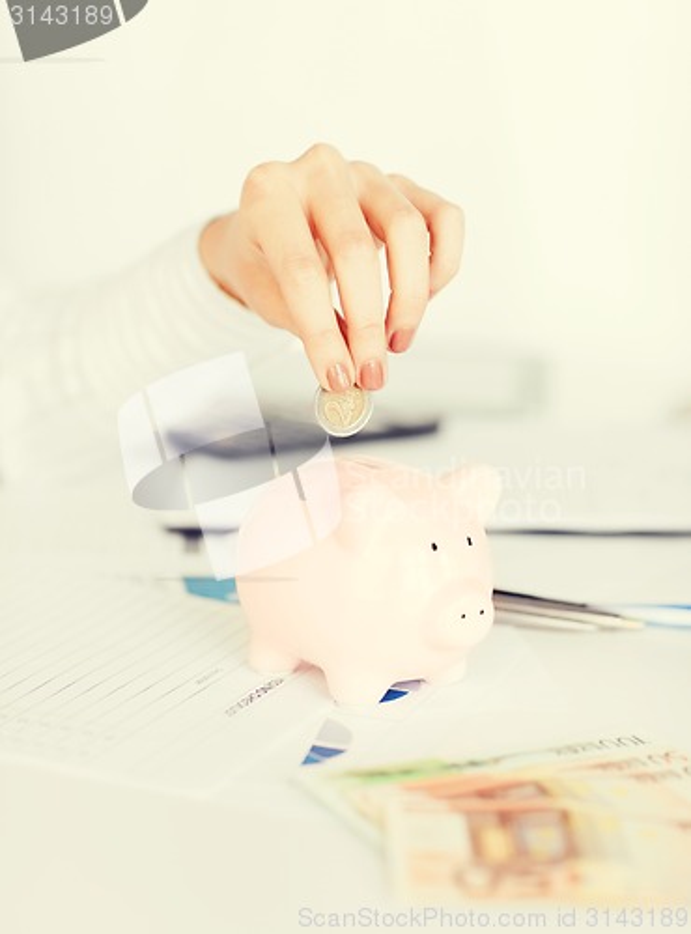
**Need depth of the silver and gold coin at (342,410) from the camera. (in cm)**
81.8 centimetres or so.

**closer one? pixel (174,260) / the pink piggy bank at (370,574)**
It's the pink piggy bank at (370,574).

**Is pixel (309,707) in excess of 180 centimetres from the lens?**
No

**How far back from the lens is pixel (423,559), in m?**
Roughly 0.785 metres from the viewpoint.

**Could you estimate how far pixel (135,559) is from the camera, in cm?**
Somewhere near 97.8 centimetres.

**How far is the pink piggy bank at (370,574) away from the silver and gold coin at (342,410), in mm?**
Roughly 79 millimetres in a straight line.

